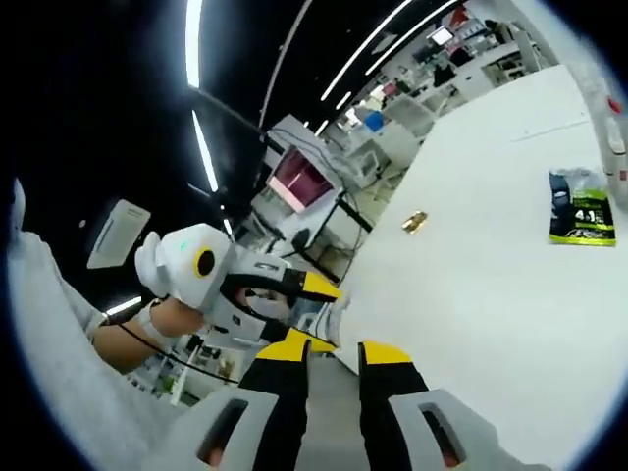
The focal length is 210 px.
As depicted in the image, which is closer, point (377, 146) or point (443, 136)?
point (443, 136)

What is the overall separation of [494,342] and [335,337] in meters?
0.180

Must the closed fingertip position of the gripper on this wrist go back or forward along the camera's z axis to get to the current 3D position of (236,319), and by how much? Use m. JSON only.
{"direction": "forward", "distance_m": 0.047}

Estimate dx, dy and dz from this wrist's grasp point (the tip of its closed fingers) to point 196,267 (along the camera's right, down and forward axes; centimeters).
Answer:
(-11.4, -3.9, 1.1)

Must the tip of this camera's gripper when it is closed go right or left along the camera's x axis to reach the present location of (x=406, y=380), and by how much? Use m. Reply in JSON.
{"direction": "right", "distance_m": 0.019}

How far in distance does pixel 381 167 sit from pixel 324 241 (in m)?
1.519

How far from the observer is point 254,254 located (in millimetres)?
205

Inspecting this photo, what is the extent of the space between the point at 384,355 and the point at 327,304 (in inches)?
17.80

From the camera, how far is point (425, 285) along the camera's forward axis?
310 mm

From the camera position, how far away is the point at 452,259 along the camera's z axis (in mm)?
294

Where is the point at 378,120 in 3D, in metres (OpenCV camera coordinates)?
(0.697, -1.741, 2.433)

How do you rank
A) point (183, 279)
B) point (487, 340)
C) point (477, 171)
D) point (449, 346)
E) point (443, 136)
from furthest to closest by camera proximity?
point (443, 136), point (477, 171), point (449, 346), point (487, 340), point (183, 279)

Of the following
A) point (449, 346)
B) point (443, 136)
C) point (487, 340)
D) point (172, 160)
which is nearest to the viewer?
point (487, 340)

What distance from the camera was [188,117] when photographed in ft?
5.684

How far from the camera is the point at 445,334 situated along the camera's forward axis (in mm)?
220

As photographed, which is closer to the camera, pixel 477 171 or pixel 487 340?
pixel 487 340

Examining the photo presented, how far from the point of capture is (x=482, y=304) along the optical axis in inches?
7.91

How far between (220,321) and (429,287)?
0.968ft

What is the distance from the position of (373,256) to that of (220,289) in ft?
1.297

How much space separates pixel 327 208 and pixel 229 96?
9.484 ft

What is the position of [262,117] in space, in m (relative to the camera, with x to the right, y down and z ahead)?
(-1.298, -2.560, 3.401)

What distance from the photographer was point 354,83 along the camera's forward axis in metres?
4.292

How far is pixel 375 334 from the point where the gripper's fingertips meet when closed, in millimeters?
229

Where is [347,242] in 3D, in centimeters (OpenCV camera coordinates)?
(20.2, -3.2, 208.6)

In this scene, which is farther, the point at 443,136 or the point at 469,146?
the point at 443,136

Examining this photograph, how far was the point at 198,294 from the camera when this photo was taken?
0.488 feet

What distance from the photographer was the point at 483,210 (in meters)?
0.292
